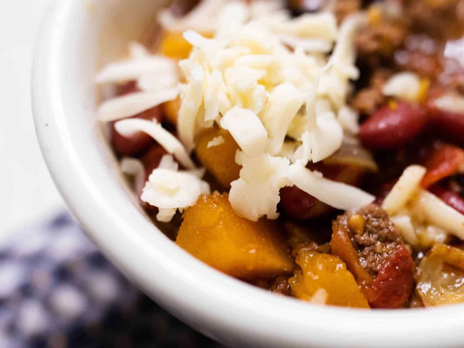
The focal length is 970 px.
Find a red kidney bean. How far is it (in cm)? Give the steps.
Location: (311, 203)
Opposite edges: (285, 211), (358, 167)
Apparent span = sqrt((358 - 285)^2 + (211 - 167)^2) = 85 px
True span: about 1.5 cm
Distance = focal length * true span / apparent span = 970 * 1.5 / 85 = 17.1 cm
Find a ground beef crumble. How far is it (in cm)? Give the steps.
Location: (373, 236)
Opposite edges: (363, 206), (381, 267)
Apparent span = sqrt((381 - 363)^2 + (267 - 206)^2) = 64 px
True span: about 1.1 cm
Distance = focal length * true span / apparent span = 970 * 1.1 / 64 = 16.7 cm
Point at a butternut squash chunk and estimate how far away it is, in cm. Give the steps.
Location: (233, 239)
Opposite edges: (183, 216), (292, 268)
Apparent span = sqrt((292 - 183)^2 + (268 - 216)^2) = 121 px
True span: about 2.1 cm
Distance = focal length * true span / apparent span = 970 * 2.1 / 121 = 16.8 cm
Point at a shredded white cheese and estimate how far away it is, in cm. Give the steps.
Location: (249, 94)
Opposite edges: (111, 64), (356, 127)
Apparent span = sqrt((356 - 111)^2 + (127 - 64)^2) = 253 px
True span: about 4.7 cm
Distance = focal length * true span / apparent span = 970 * 4.7 / 253 = 18.0 cm
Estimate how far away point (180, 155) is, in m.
0.179
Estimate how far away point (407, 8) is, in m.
0.219
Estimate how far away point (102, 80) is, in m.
0.190
